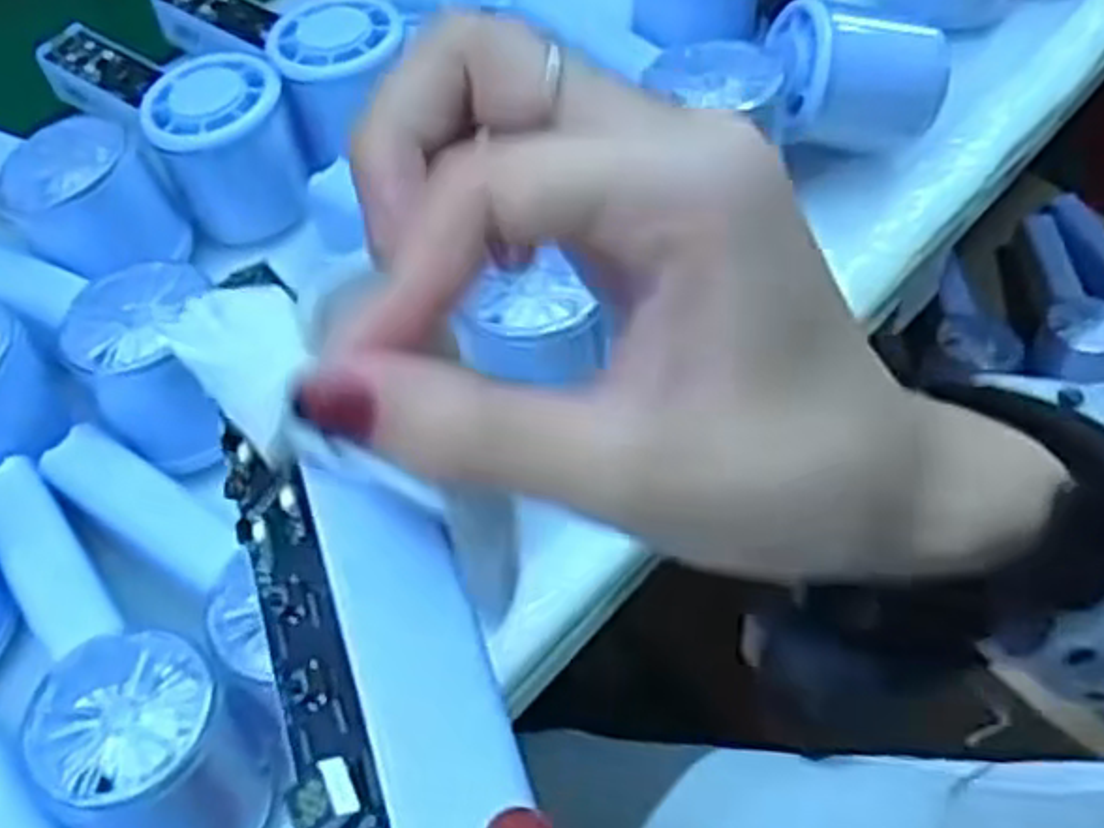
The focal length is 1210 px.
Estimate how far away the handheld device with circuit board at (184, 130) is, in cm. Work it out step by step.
Edge pixels: (76, 25), (289, 233)
Real size ≈ 12.9 cm
Apparent size = √((289 - 76)² + (233 - 25)²) = 298 px
Depth = focal length × real size / apparent size = 1210 × 12.9 / 298 = 52.4 cm
